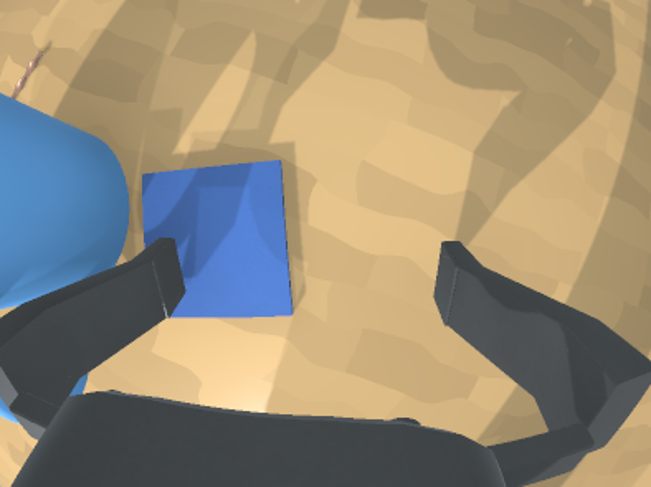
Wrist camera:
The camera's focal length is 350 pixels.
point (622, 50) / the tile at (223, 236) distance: 20.8 cm
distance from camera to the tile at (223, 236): 11.5 cm
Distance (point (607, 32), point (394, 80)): 12.7 cm
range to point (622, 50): 11.5 cm
